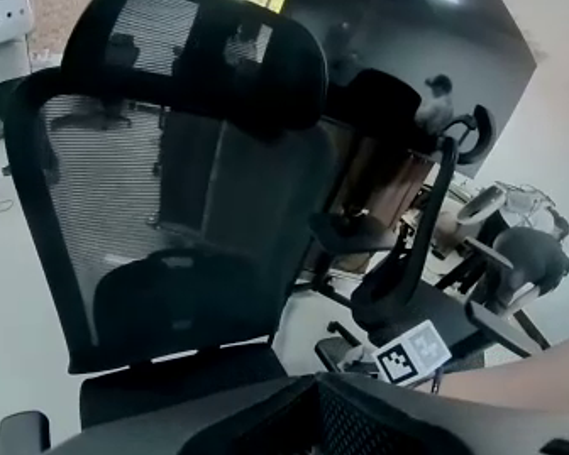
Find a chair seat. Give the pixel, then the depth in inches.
(171,379), 19.1 inches
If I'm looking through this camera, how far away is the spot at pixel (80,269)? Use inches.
12.6 inches or so.
